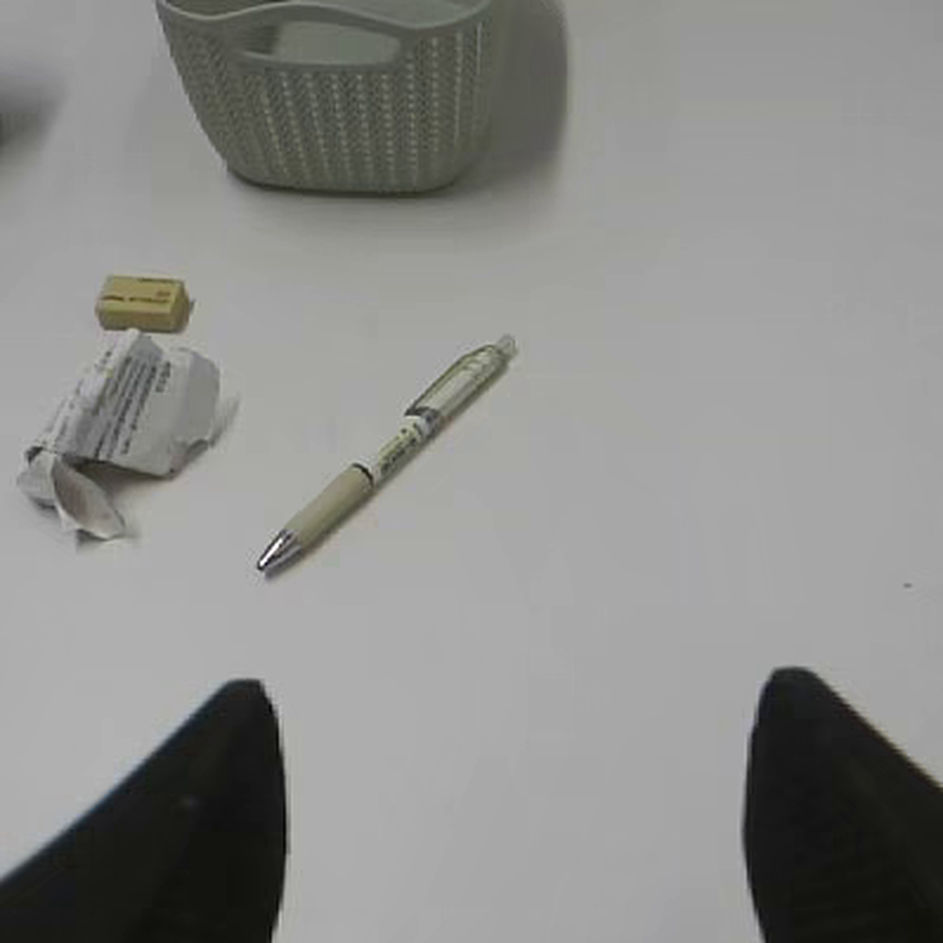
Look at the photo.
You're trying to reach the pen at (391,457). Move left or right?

The pen at (391,457)? left.

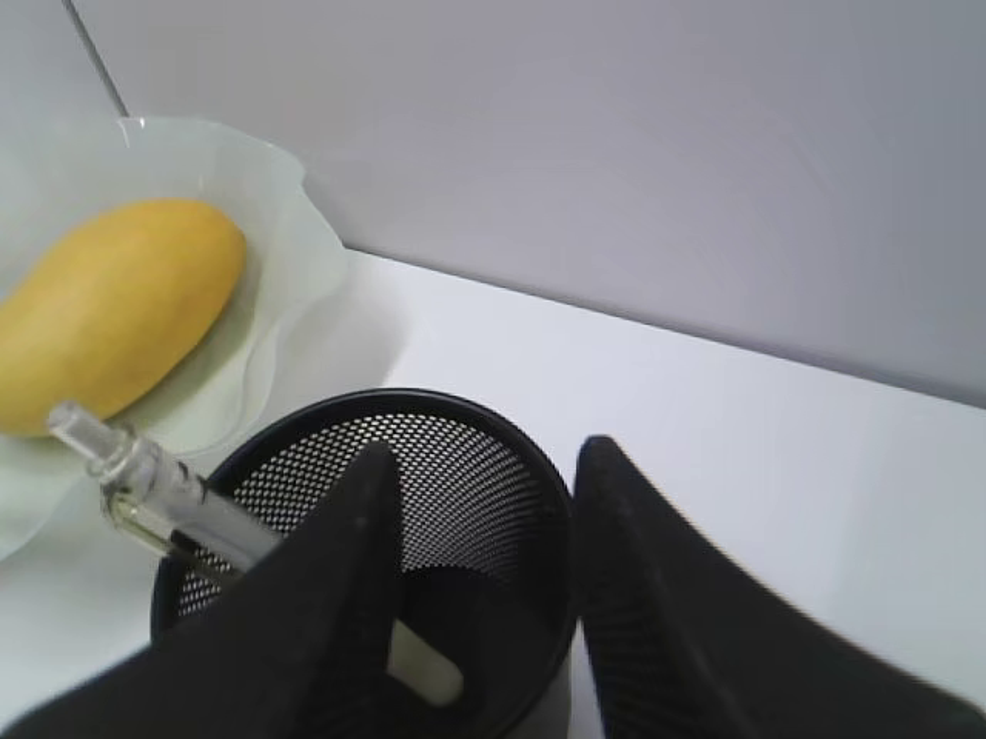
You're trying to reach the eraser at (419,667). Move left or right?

The eraser at (419,667)? left.

